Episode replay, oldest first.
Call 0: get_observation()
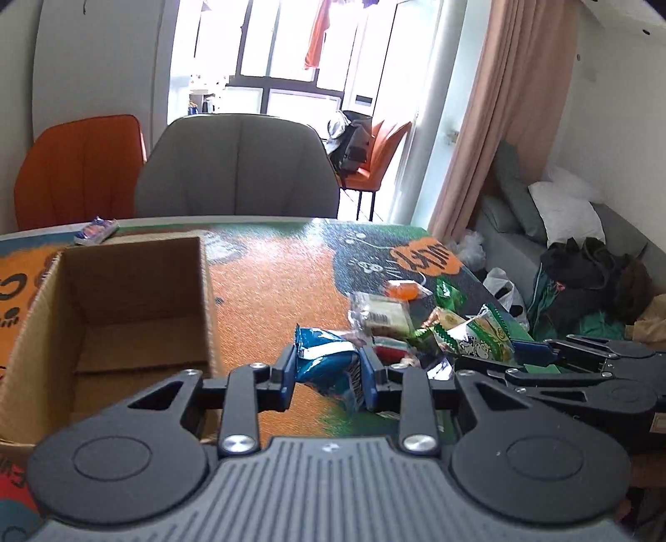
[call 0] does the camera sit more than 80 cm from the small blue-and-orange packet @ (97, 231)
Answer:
no
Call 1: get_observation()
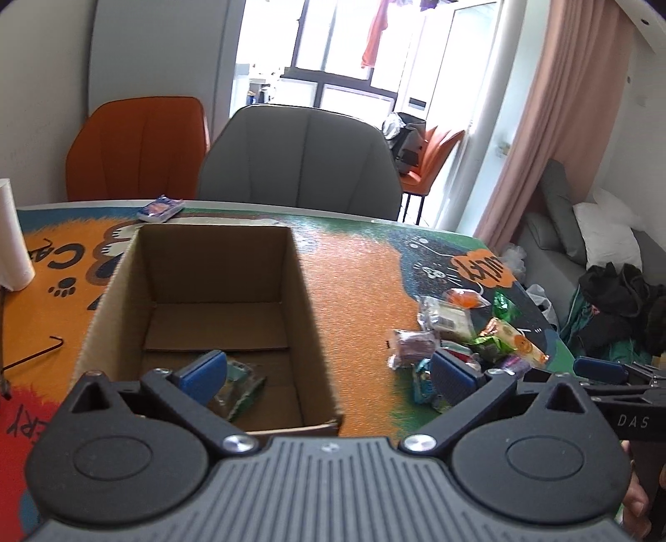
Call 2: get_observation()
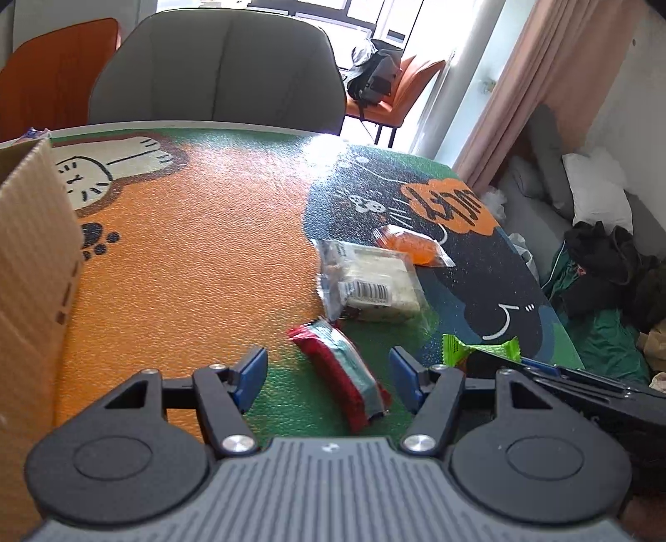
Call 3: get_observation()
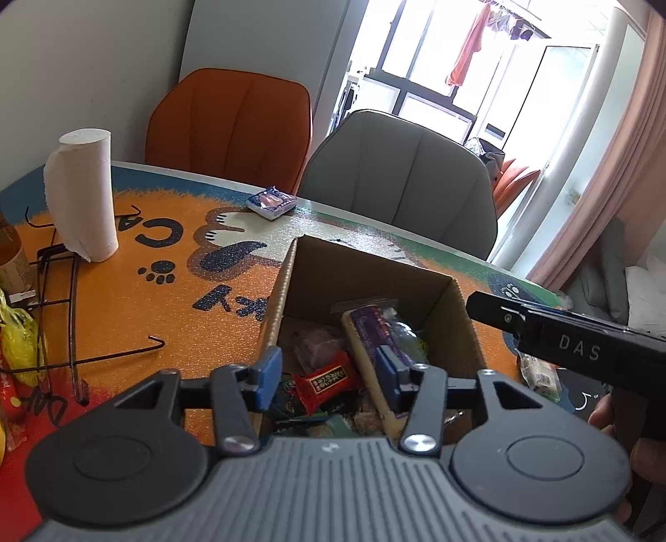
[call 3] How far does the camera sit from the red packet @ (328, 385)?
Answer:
about 22.2 cm
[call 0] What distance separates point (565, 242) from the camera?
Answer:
about 150.3 cm
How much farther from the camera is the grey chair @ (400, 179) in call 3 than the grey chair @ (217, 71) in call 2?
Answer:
23.8 cm
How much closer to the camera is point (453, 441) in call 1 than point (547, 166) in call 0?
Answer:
178.5 cm
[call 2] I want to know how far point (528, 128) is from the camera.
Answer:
about 146.2 cm
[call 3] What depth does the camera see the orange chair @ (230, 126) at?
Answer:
about 75.4 cm
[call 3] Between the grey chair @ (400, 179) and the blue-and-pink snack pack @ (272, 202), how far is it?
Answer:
about 37.3 cm
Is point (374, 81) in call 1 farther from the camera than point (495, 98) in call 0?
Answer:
yes
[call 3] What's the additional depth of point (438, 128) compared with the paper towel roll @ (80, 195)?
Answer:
about 262.9 cm
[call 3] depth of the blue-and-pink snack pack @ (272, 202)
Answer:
about 46.0 cm
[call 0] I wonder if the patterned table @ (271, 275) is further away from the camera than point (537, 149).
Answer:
no
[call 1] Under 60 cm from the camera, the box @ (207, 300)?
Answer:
yes
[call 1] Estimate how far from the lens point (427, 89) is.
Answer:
about 261.0 cm
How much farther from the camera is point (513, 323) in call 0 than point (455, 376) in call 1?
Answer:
32.3 cm
